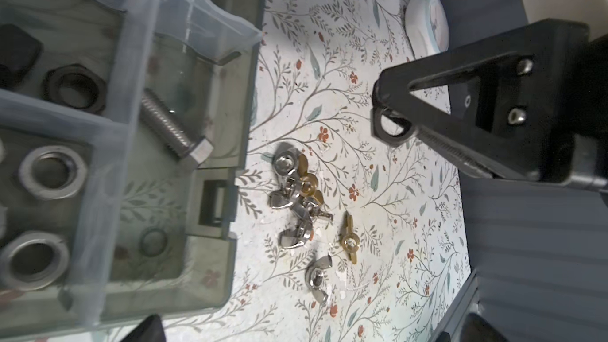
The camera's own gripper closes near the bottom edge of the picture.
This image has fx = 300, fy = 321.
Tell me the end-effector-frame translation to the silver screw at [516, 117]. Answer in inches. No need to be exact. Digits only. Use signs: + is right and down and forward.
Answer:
[4, -2, 3]
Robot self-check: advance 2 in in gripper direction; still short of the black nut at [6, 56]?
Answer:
Yes.
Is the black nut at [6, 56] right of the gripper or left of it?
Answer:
left
